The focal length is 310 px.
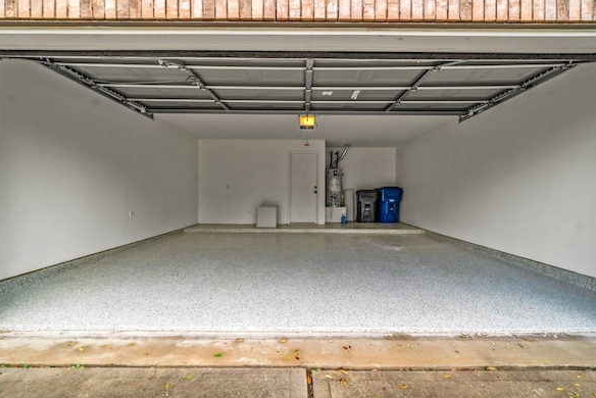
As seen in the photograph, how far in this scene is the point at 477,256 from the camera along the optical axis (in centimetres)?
474

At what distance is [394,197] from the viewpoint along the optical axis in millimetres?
8776

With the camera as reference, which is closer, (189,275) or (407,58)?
(407,58)

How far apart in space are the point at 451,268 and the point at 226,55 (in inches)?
145

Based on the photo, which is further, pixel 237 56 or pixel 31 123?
pixel 31 123

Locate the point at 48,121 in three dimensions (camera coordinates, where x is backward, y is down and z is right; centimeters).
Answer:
(-374, -91, -293)

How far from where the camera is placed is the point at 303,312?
2.62 metres

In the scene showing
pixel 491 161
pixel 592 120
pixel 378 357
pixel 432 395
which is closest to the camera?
pixel 432 395

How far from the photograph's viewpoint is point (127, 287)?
11.0 feet

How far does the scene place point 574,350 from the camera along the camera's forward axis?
6.58ft

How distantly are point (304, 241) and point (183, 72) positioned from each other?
3724 mm

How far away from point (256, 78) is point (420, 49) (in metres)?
2.20

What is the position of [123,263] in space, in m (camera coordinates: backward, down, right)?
(-4.36, 0.90, -2.41)

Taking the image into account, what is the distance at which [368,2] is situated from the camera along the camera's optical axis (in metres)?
1.94

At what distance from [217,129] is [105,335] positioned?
5.38 metres

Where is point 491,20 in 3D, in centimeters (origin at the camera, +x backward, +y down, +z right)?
(-192, -113, 123)

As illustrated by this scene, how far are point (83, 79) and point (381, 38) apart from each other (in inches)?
146

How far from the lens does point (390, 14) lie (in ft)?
6.36

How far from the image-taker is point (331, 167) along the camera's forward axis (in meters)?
9.20

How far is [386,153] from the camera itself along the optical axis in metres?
9.46

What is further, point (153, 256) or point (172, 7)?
point (153, 256)

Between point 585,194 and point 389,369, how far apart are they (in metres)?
3.07

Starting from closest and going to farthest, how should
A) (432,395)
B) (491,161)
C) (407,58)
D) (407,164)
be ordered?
(432,395) < (407,58) < (491,161) < (407,164)
